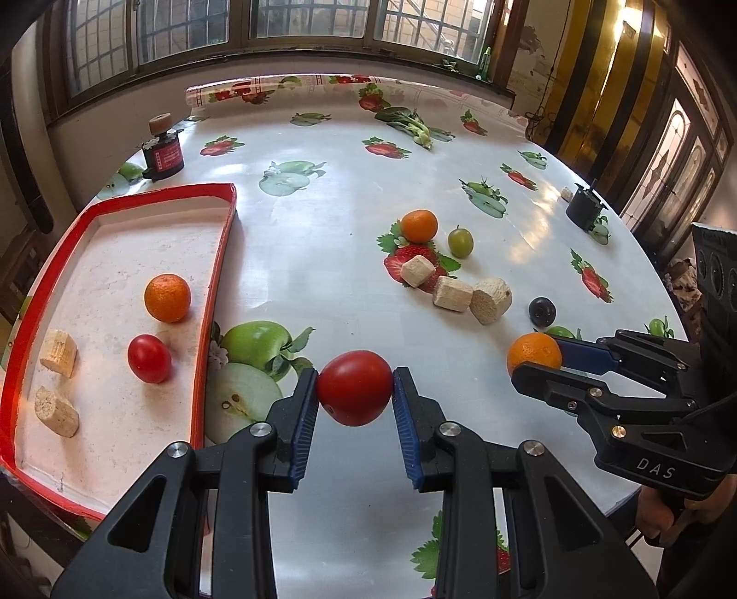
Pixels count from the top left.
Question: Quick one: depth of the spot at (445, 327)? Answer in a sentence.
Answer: I'd say 8.3 inches.

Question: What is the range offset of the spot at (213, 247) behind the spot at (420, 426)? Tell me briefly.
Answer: Around 5.9 inches deeper.

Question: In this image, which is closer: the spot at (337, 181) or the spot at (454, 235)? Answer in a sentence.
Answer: The spot at (454, 235) sits closer.

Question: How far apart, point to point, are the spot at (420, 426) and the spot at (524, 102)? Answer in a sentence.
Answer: That's roughly 66.7 inches.

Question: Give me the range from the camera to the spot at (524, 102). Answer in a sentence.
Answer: The depth is 40.2 inches.

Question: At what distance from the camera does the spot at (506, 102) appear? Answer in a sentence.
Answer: The spot at (506, 102) sits about 41.1 inches away.

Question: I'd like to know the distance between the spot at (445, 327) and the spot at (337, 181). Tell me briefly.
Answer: roughly 8.5 inches

